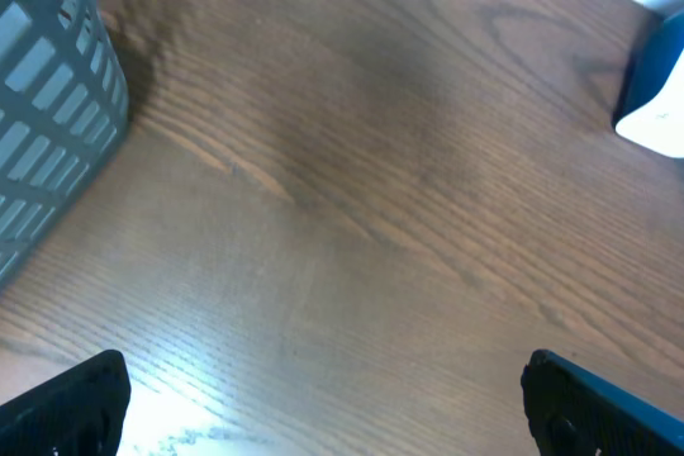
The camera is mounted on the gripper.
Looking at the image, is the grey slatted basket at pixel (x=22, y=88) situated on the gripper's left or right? From the hand's current position, the grey slatted basket is to the left.
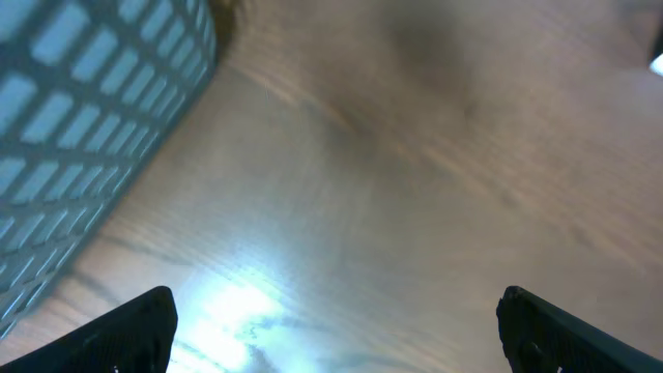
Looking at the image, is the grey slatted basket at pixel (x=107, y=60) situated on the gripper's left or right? From the hand's current position, the grey slatted basket is to the left.
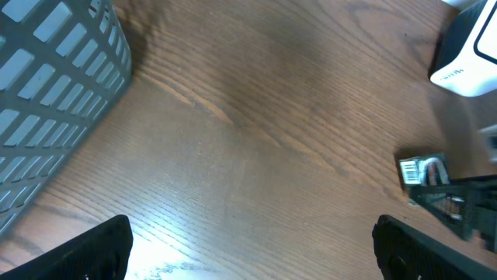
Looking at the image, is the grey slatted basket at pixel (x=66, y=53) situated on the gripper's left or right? From the hand's current position, the grey slatted basket is to the left.
